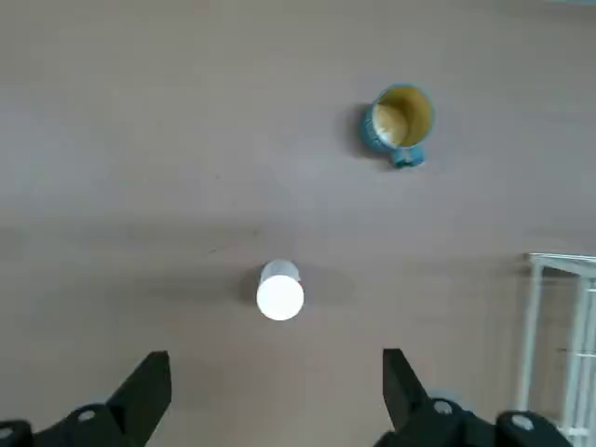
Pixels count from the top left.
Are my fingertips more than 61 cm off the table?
Nope
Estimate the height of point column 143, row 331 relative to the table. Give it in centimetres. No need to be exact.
0 cm
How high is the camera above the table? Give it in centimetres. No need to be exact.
55 cm
